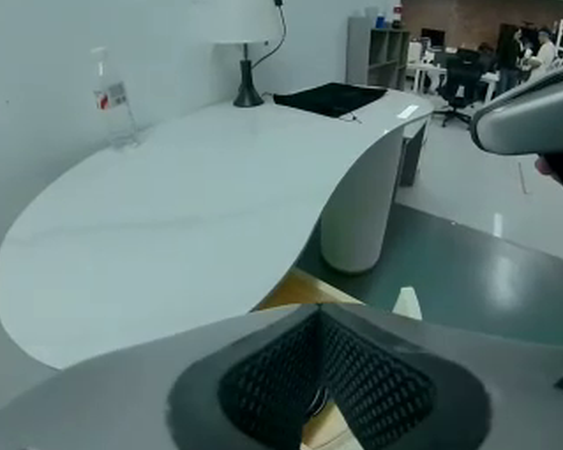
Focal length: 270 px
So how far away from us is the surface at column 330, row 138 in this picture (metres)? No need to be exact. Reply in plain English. From the viewpoint of this photo, the surface at column 330, row 138 is 0.55 metres away.
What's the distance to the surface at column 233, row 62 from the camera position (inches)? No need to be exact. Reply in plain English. Along the camera's viewing axis, the surface at column 233, row 62 is 30 inches out.
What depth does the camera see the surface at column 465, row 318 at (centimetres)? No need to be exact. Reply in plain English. In this image, the depth of the surface at column 465, row 318 is roughly 96 centimetres.
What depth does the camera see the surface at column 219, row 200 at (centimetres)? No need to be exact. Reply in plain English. From the viewpoint of this photo, the surface at column 219, row 200 is 41 centimetres away.
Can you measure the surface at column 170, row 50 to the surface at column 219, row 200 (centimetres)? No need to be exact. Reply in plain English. The segment joining the surface at column 170, row 50 and the surface at column 219, row 200 has a length of 51 centimetres.
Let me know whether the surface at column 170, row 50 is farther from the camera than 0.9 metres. no
